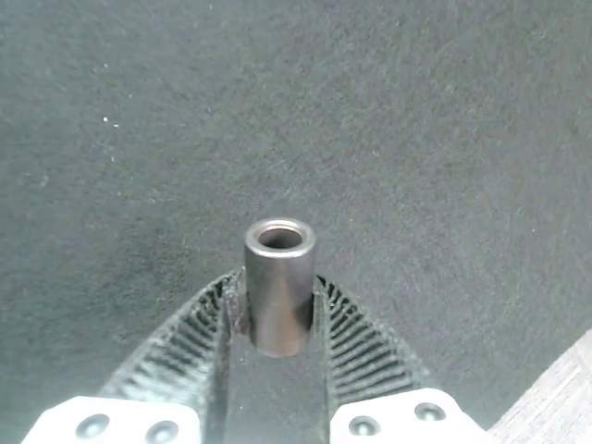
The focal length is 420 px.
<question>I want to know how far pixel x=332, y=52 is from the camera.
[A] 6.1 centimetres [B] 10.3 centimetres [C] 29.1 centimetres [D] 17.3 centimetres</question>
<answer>[D] 17.3 centimetres</answer>
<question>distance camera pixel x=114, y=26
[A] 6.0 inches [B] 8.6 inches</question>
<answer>[A] 6.0 inches</answer>
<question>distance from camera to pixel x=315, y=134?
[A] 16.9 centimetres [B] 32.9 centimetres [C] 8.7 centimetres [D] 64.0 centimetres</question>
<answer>[A] 16.9 centimetres</answer>
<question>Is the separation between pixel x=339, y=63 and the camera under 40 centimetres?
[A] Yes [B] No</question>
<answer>[A] Yes</answer>
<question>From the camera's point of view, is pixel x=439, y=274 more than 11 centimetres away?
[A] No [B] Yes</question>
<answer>[B] Yes</answer>
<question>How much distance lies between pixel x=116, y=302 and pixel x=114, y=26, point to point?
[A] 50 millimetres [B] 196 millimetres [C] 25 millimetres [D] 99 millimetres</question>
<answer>[D] 99 millimetres</answer>
